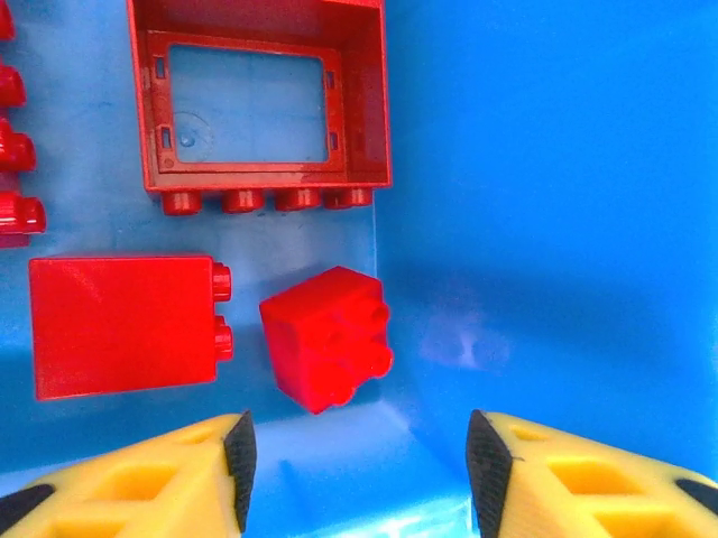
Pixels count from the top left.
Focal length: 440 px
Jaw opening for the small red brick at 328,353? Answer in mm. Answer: roughly 39 mm
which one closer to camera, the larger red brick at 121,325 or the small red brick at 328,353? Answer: The larger red brick is closest.
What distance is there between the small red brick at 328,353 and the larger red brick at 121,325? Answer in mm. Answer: roughly 55 mm
